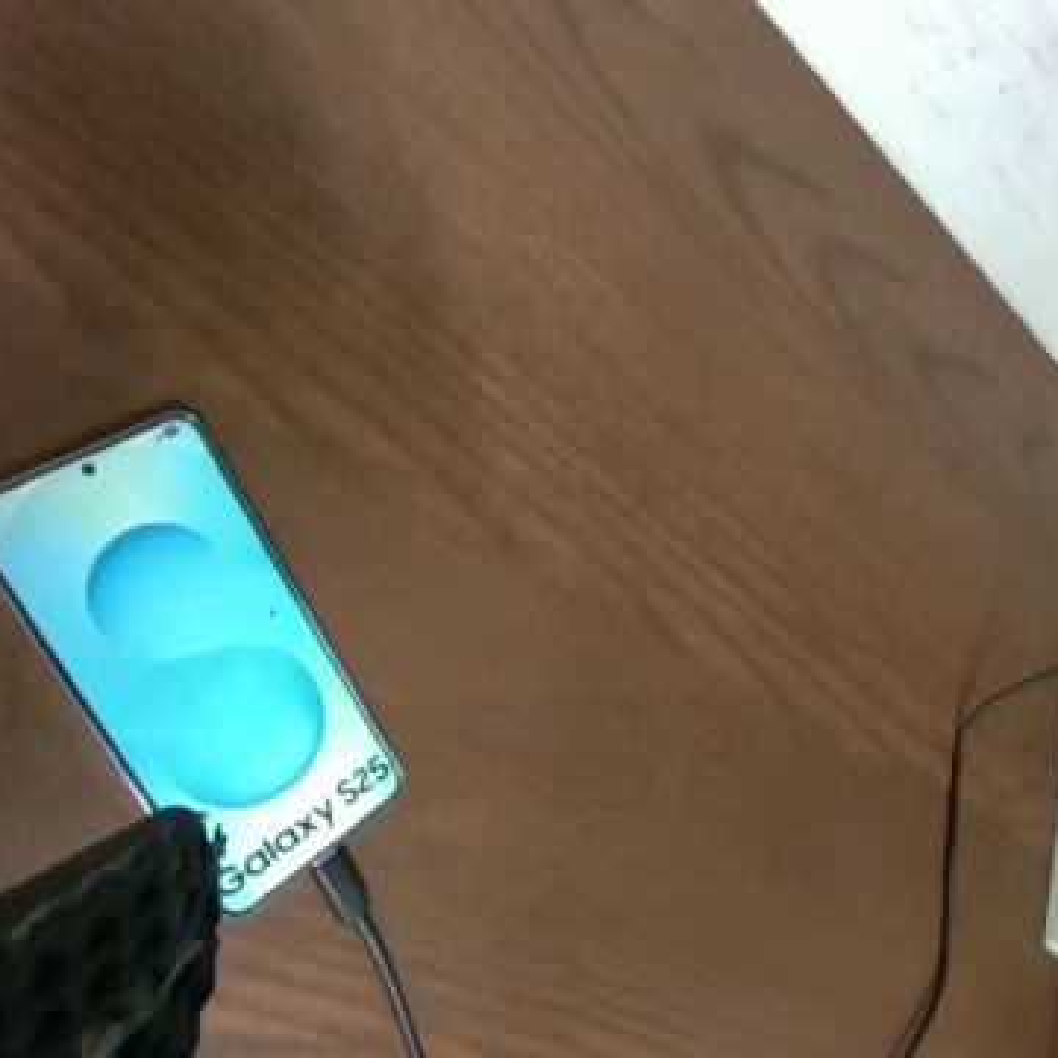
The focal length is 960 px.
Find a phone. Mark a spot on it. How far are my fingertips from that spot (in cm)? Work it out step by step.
Where the fingertips would meet: at (644, 868), depth ≈ 9.5 cm
Phone: at (121, 542), depth ≈ 27.5 cm
Ahead = object depth - fingertip depth = 27.5 - 9.5 = 18.0 cm
Right of the fingertips ≈ -15.3 cm
Down from the fingertips ≈ -3.0 cm
Straight-line distance = sqrt(ahead^2 + right^2 + down^2) = sqrt(18.0^2 + (-15.3)^2 + (-3.0)^2) = 23.8 cm
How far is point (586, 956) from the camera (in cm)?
38.2
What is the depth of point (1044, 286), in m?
0.667
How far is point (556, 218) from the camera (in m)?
0.409
